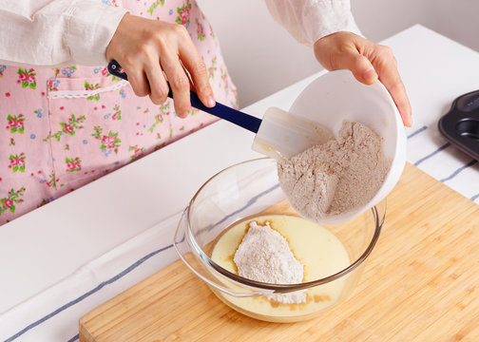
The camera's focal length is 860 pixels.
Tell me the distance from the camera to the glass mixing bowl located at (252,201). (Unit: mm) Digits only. 1087
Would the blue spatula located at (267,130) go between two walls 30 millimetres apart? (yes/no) no
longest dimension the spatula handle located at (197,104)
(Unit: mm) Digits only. 175
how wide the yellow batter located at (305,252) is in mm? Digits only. 157
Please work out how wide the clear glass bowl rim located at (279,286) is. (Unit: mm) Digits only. 183
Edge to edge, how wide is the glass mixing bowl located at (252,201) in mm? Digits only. 219
